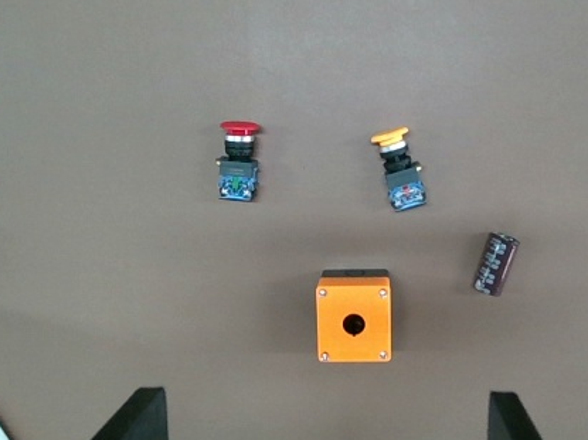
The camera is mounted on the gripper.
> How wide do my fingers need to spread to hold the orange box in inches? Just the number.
2.8
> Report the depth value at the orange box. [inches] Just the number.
20.9
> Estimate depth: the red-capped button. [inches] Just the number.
21.4
